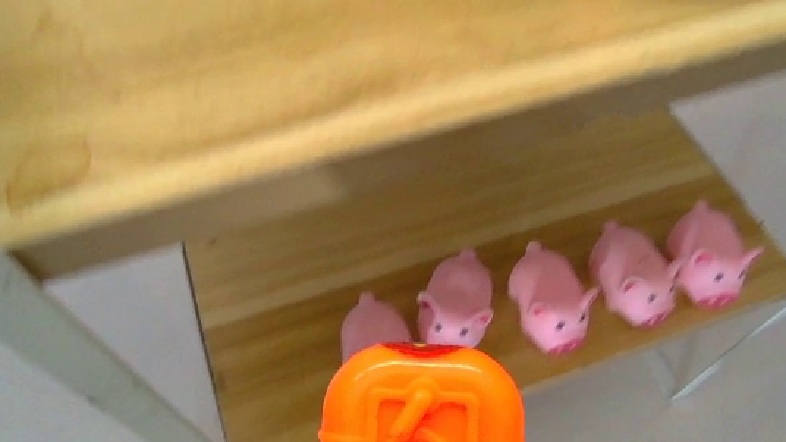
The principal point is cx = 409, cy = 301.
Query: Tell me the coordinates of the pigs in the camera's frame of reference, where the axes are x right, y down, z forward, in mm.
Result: (64, -3, 253)
